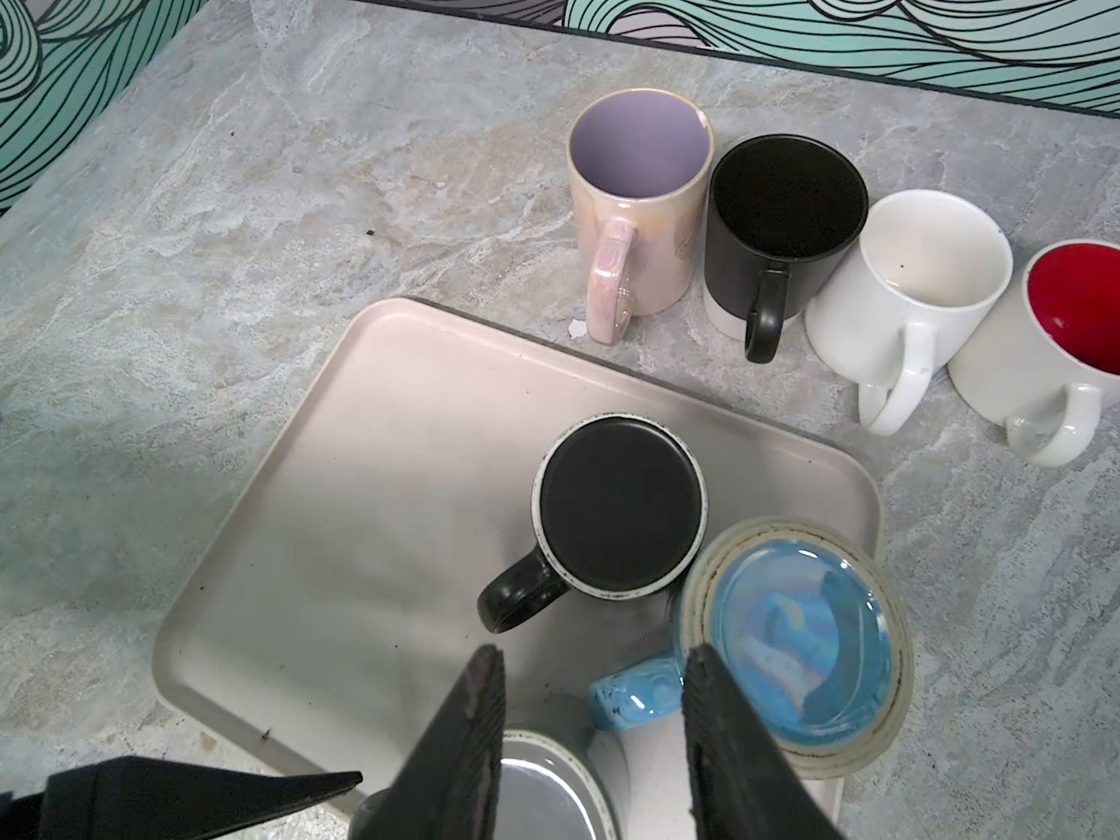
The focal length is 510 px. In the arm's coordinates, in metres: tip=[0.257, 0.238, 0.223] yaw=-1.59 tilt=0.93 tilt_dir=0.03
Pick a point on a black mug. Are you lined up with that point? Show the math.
Black mug: pixel (788, 206)
Where the gripper would land, going straight down: (611, 666)
Offset right in the image ~ 0.123 m
Offset up in the image ~ 0.253 m
Image right, in the arm's axes = (cos(yaw), sin(yaw)) = (cos(-1.59), sin(-1.59)) = (-0.019, -1.000)
Image up, in the arm's axes = (-sin(yaw), cos(yaw)) = (1.000, -0.019)
Move = offset right * image right + offset up * image up = 0.123 * (-0.019, -1.000) + 0.253 * (1.000, -0.019) = (0.251, -0.128) m
Target = tip + move = (0.257, 0.238) + (0.251, -0.128) = (0.508, 0.110) m
Distance to move = sqrt(0.251**2 + (-0.128)**2) = 0.282 m
Lined up (within 0.02 m)? 0.282 >= 0.02, so no
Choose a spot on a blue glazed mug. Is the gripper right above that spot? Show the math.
Blue glazed mug: pixel (788, 600)
Where the gripper would land, going straight down: (611, 666)
Offset right in the image ~ 0.070 m
Offset up in the image ~ 0.021 m
Image right, in the arm's axes = (cos(yaw), sin(yaw)) = (cos(-1.59), sin(-1.59)) = (-0.019, -1.000)
Image up, in the arm's axes = (-sin(yaw), cos(yaw)) = (1.000, -0.019)
Move = offset right * image right + offset up * image up = 0.070 * (-0.019, -1.000) + 0.021 * (1.000, -0.019) = (0.020, -0.070) m
Target = tip + move = (0.257, 0.238) + (0.020, -0.070) = (0.277, 0.168) m
Distance to move = sqrt(0.020**2 + (-0.070)**2) = 0.073 m
Lined up (within 0.02 m)? 0.073 >= 0.02, so no
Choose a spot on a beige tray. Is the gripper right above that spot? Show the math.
Beige tray: pixel (323, 631)
Where the gripper would land, going straight down: (611, 666)
Offset right in the image ~ -0.172 m
Offset up in the image ~ 0.016 m
Image right, in the arm's axes = (cos(yaw), sin(yaw)) = (cos(-1.59), sin(-1.59)) = (-0.019, -1.000)
Image up, in the arm's axes = (-sin(yaw), cos(yaw)) = (1.000, -0.019)
Move = offset right * image right + offset up * image up = -0.172 * (-0.019, -1.000) + 0.016 * (1.000, -0.019) = (0.019, 0.172) m
Target = tip + move = (0.257, 0.238) + (0.019, 0.172) = (0.276, 0.410) m
Distance to move = sqrt(0.019**2 + 0.172**2) = 0.173 m
Lined up (within 0.02 m)? 0.173 >= 0.02, so no
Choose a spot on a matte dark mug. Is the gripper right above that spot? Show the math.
Matte dark mug: pixel (618, 494)
Where the gripper would land, going straight down: (611, 666)
Offset right in the image ~ 0.007 m
Offset up in the image ~ 0.066 m
Image right, in the arm's axes = (cos(yaw), sin(yaw)) = (cos(-1.59), sin(-1.59)) = (-0.019, -1.000)
Image up, in the arm's axes = (-sin(yaw), cos(yaw)) = (1.000, -0.019)
Move = offset right * image right + offset up * image up = 0.007 * (-0.019, -1.000) + 0.066 * (1.000, -0.019) = (0.066, -0.008) m
Target = tip + move = (0.257, 0.238) + (0.066, -0.008) = (0.323, 0.230) m
Distance to move = sqrt(0.066**2 + (-0.008)**2) = 0.066 m
Lined up (within 0.02 m)? 0.066 >= 0.02, so no
